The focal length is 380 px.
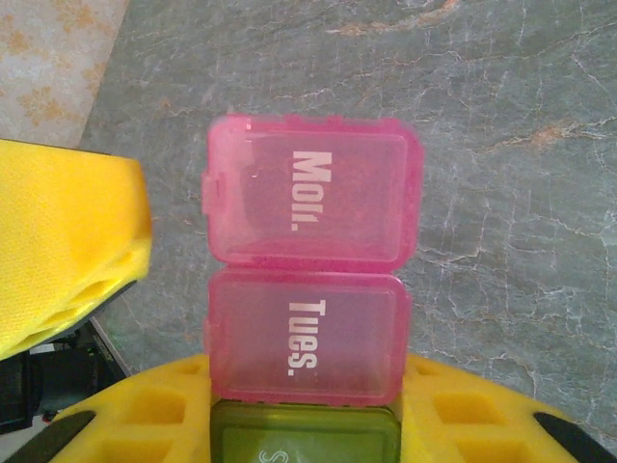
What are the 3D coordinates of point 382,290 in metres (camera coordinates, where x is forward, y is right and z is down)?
(0.071, 0.013, 0.012)

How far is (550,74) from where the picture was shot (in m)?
0.209

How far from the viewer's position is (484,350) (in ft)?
0.696

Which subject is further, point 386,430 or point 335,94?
point 335,94

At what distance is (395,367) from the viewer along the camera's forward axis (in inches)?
2.92

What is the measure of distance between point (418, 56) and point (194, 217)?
246 millimetres

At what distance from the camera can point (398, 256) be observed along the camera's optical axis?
0.233ft

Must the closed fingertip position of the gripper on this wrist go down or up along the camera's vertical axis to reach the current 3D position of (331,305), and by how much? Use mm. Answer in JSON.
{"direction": "up", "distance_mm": 21}

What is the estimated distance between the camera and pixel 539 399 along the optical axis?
19.5 centimetres

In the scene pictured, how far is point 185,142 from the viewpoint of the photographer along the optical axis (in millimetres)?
394

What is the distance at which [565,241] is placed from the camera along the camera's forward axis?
0.645ft

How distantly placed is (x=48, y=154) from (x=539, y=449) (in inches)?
3.98

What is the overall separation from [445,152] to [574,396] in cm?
14.9

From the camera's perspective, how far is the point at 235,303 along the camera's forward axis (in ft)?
0.238

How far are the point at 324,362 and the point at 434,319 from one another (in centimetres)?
17.4

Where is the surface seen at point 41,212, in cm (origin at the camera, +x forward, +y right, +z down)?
(7.5, -5.5, -0.3)

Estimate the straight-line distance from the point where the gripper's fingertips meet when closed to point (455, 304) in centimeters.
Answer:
15.6

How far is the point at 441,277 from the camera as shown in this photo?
230 millimetres

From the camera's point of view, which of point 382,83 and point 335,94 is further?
point 335,94

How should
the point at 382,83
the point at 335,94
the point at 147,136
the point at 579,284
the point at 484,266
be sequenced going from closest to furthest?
the point at 579,284 < the point at 484,266 < the point at 382,83 < the point at 335,94 < the point at 147,136

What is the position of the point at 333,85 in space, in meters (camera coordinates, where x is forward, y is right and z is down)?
(0.294, 0.016, -0.112)

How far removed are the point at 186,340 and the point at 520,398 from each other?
0.337 metres

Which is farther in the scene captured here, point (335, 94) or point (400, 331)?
point (335, 94)

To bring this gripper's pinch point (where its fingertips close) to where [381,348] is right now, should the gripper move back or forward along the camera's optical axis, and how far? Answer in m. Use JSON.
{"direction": "back", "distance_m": 0.020}

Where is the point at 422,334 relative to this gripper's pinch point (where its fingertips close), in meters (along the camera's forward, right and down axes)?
(0.139, 0.068, 0.030)

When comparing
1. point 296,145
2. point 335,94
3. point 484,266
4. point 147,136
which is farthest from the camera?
point 147,136

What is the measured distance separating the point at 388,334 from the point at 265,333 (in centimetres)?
2.4
